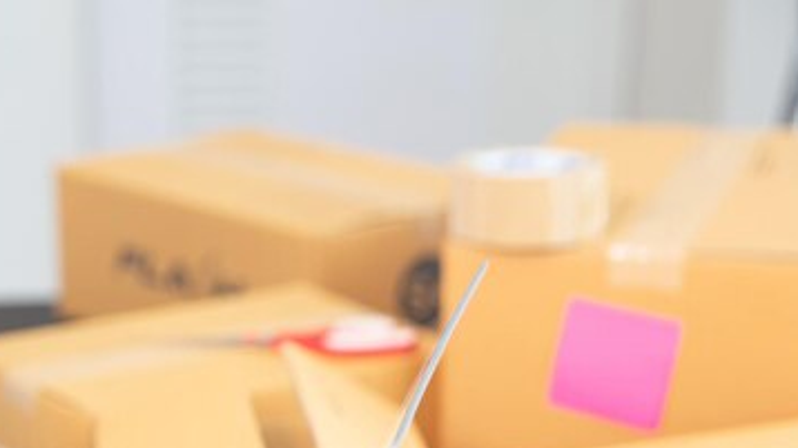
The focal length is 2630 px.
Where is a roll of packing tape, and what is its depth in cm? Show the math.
Pixel: (527, 199)
Edges: (453, 201), (605, 195)
Size in pixels = sqrt((605 - 453)**2 + (201 - 195)**2) = 152 px
True size ~ 9.4 cm
Distance = focal length * true size / size in pixels = 2630 * 9.4 / 152 = 162.6 cm
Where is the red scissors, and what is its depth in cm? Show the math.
Pixel: (344, 337)
Edges: (237, 339), (415, 335)
Size in pixels = sqrt((415 - 237)**2 + (339 - 335)**2) = 178 px
True size ~ 11.4 cm
Distance = focal length * true size / size in pixels = 2630 * 11.4 / 178 = 168.4 cm
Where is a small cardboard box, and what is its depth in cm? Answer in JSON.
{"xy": [195, 424], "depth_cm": 154.1}
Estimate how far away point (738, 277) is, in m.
1.604
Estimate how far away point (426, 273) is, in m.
1.904
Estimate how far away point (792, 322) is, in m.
1.601
